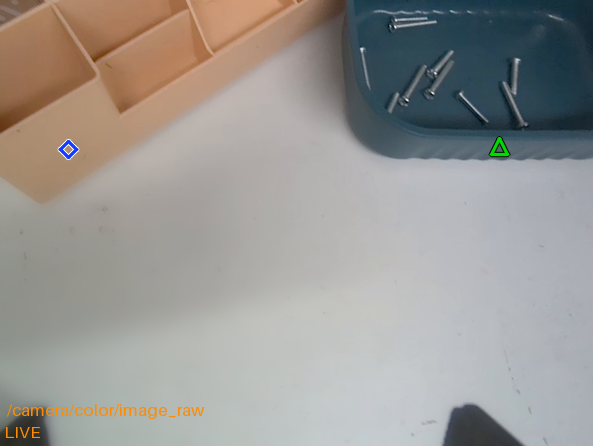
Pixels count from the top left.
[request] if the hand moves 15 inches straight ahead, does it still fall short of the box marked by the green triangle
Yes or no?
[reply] No.
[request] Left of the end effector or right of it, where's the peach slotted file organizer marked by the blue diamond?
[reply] left
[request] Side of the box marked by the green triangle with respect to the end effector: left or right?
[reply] right
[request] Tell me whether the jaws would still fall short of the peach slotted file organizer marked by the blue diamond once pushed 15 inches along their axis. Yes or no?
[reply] No.
